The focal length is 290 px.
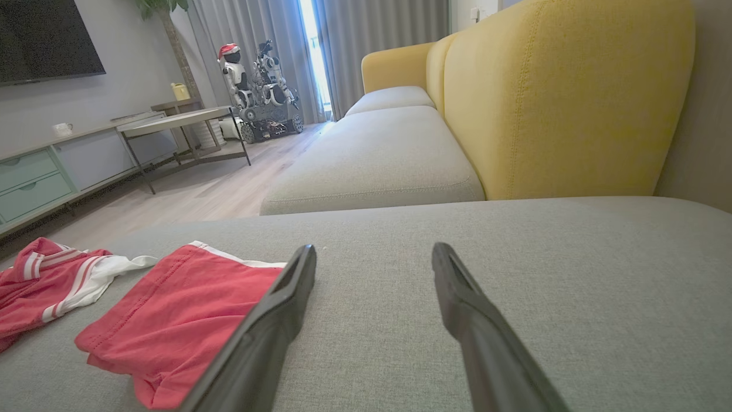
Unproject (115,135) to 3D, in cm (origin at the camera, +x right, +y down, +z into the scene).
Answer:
(-190.9, -54.1, 221.7)

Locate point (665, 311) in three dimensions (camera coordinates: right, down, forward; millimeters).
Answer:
(255, 89, 224)

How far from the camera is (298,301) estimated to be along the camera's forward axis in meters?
0.083

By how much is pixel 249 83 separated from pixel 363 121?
2.887 meters

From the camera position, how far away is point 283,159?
248.5 centimetres

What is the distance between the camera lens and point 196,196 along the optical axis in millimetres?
1906

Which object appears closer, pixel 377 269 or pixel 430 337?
pixel 430 337

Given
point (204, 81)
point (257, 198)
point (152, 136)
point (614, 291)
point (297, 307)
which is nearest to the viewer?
point (297, 307)

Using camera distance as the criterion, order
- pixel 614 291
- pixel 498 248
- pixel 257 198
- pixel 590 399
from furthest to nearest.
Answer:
1. pixel 257 198
2. pixel 498 248
3. pixel 614 291
4. pixel 590 399

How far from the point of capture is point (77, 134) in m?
1.901

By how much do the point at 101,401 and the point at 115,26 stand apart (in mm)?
3628

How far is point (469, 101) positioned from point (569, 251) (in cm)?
64.8

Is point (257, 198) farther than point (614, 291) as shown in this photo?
Yes

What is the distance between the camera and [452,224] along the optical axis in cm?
39.8

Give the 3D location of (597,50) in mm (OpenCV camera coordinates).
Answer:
(369, -249, 460)

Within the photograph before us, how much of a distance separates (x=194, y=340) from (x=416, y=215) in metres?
0.323

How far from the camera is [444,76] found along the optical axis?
1.481 meters

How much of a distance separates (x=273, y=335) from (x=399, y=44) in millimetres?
3888

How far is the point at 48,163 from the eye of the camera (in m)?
1.757

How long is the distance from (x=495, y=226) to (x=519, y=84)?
29.4 cm

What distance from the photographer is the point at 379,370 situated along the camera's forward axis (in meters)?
0.219

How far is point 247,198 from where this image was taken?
1748 millimetres
